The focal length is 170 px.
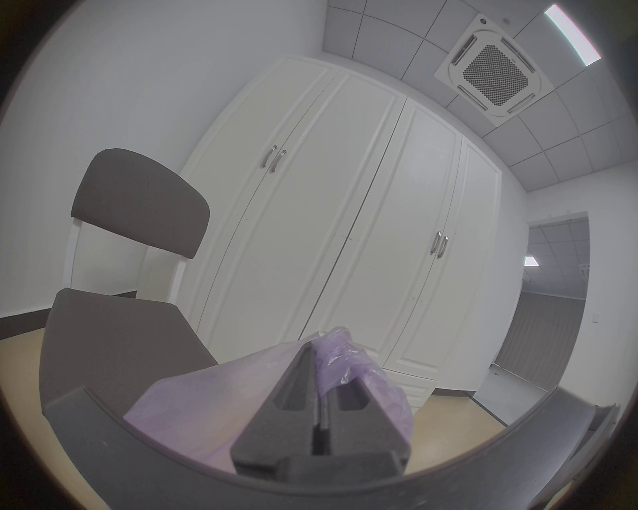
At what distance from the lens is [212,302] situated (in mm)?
611

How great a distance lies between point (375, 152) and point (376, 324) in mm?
726

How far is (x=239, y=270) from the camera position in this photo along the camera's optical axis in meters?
0.62

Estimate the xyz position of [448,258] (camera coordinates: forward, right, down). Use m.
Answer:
(0.676, 0.593, 0.014)

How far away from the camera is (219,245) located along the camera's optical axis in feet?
2.01

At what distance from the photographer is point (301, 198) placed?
635mm

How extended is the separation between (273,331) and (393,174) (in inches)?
31.93

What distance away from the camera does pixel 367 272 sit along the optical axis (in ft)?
2.13

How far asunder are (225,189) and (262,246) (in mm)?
284

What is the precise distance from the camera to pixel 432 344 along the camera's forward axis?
67.1 cm

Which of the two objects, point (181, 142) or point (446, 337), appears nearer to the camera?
point (181, 142)

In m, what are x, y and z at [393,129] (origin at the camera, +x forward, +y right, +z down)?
(0.663, 0.352, -0.596)

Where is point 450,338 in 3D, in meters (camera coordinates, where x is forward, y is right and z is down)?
(0.678, 0.656, 0.413)

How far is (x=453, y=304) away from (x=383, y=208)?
22.66 inches

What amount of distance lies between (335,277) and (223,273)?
17.08 inches

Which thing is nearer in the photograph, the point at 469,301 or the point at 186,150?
the point at 186,150

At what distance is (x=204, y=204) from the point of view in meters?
0.46

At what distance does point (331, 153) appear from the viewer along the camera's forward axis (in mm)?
643

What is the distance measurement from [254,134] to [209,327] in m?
0.84

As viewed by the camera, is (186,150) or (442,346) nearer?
(186,150)

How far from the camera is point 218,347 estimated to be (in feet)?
2.00
